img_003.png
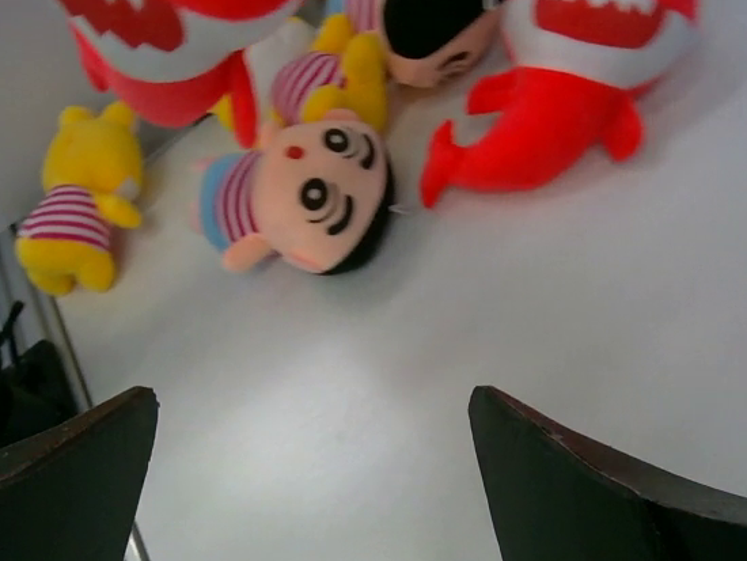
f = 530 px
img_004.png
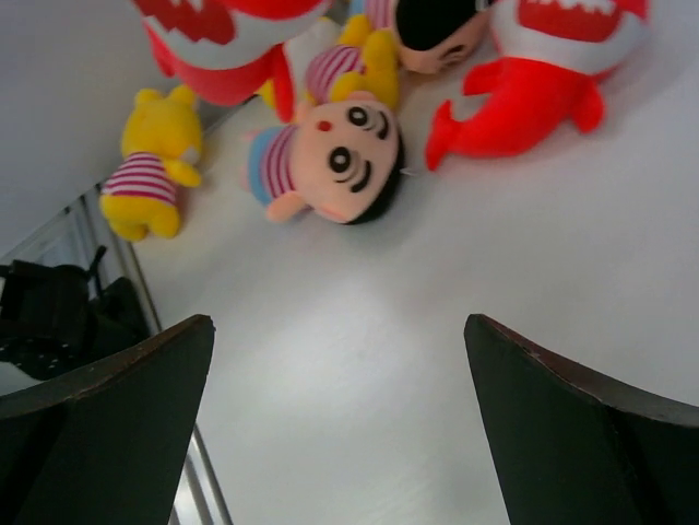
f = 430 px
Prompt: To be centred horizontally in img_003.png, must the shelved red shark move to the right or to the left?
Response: left

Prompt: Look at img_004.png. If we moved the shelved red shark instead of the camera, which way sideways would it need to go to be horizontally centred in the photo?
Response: left

